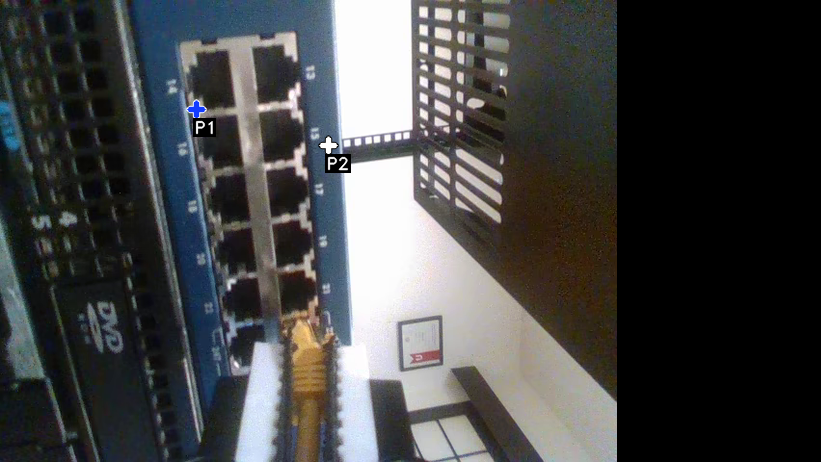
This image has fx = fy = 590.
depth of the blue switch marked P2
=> 140 mm
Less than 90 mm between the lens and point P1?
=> no
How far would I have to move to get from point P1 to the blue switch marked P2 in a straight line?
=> 32 mm
